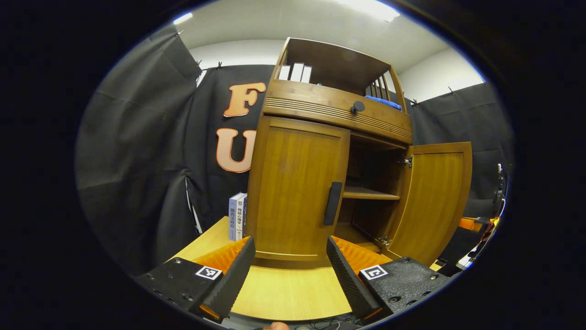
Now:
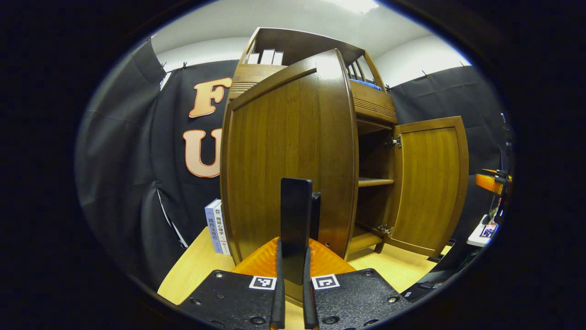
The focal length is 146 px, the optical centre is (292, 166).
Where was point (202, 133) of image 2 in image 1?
[235, 132]
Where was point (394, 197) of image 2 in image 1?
[398, 213]
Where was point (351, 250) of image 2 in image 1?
hidden
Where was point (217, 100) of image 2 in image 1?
[250, 103]
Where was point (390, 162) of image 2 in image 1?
[400, 180]
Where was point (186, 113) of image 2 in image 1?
[220, 112]
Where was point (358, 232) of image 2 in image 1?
[361, 240]
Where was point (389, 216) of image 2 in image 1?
[390, 229]
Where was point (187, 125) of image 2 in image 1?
[221, 123]
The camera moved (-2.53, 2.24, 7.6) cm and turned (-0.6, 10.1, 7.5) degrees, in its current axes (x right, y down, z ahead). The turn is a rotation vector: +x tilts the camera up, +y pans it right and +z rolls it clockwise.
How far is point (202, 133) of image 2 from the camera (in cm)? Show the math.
Same point in image 1: (235, 132)
Lens distortion: too large to triangulate
Depth: about 74.4 cm
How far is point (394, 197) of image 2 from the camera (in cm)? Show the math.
Same point in image 1: (398, 213)
Lens distortion: too large to triangulate
Depth: about 44.7 cm
